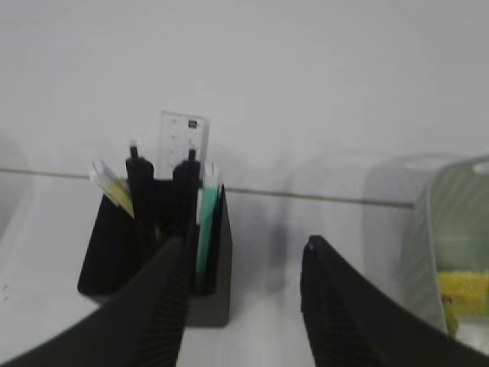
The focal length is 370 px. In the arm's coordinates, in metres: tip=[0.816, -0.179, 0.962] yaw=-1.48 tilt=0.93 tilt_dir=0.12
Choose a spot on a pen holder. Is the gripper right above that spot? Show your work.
Pen holder: at (112, 259)
Where the gripper would land: (250, 321)
Error right in the picture ≈ -0.082 m
Error up in the picture ≈ 0.028 m
Picture right, in the arm's axes = (cos(yaw), sin(yaw)) = (cos(-1.48), sin(-1.48)) = (0.091, -0.996)
Picture up, in the arm's axes = (-sin(yaw), cos(yaw)) = (0.996, 0.091)
Move = error right × picture right + error up × picture up = -0.082 × (0.091, -0.996) + 0.028 × (0.996, 0.091) = (0.020, 0.084) m
Target = tip + move = (0.816, -0.179) + (0.020, 0.084) = (0.836, -0.095) m
Distance to move = √(0.020² + 0.084²) = 0.086 m
Lined up (within 0.02 m)? 0.086 ≥ 0.02, so no
